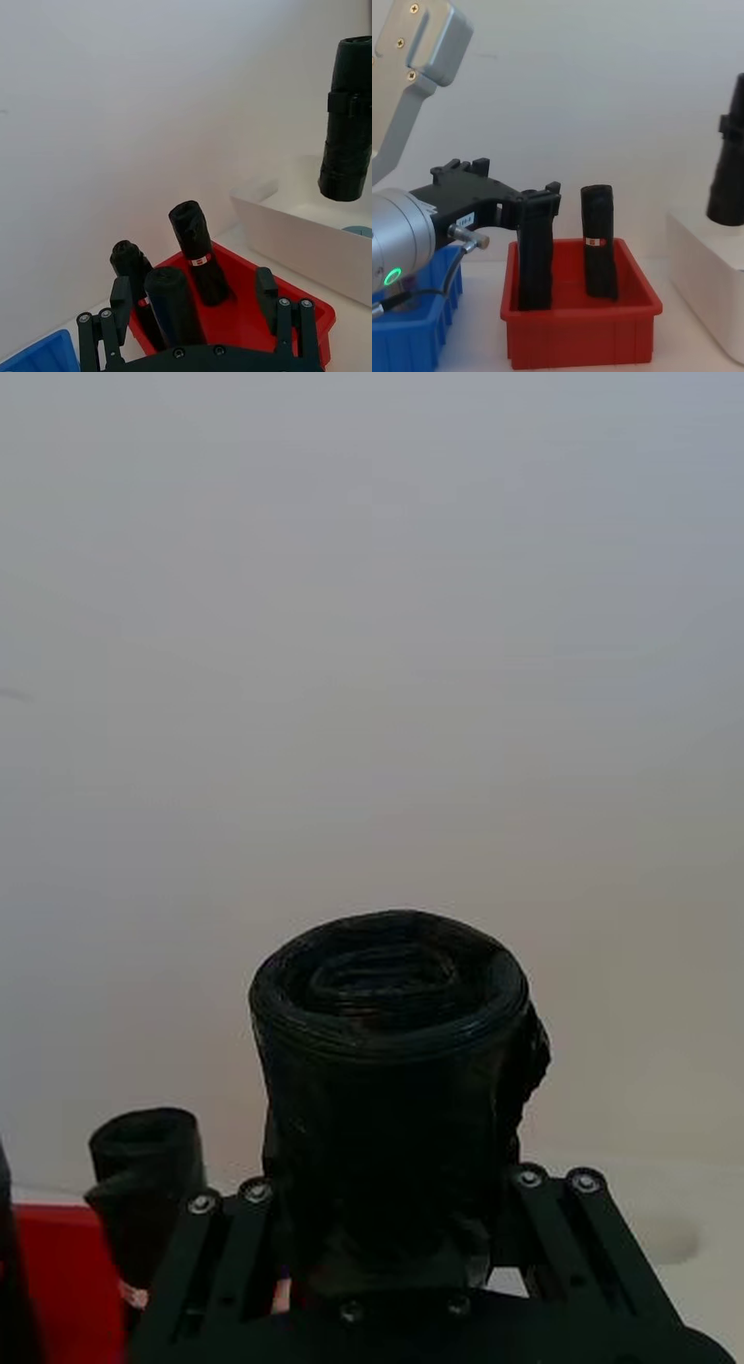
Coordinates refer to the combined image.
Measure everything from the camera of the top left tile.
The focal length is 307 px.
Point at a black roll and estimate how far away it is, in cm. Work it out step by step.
Position in the image: (171, 307)
Opposite edges: (153, 313), (193, 301)
Span in the image = √((193 - 153)² + (313 - 301)²) = 42 px
True span ≈ 3.8 cm
Depth = focal length · true span / span in the image = 307 · 3.8 / 42 = 27.8 cm
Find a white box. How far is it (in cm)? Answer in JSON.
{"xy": [319, 264], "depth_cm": 41.2}
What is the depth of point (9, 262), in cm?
45.4
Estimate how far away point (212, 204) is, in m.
0.618
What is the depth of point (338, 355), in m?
0.340
